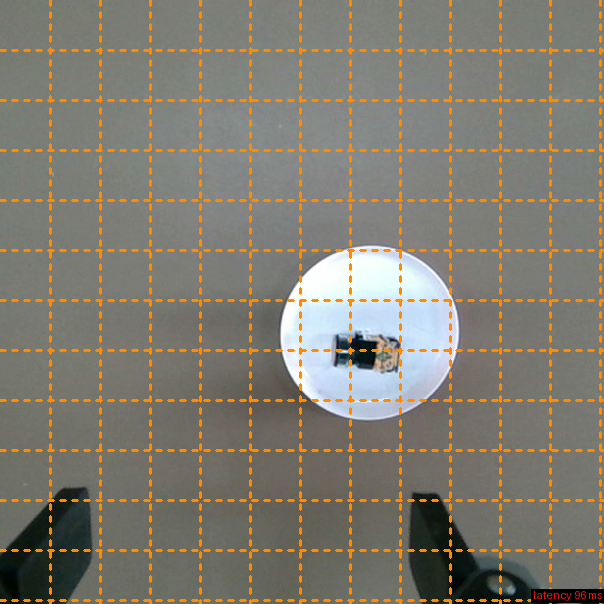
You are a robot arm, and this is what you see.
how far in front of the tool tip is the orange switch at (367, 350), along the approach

16.2 inches

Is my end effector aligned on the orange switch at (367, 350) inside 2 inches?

no

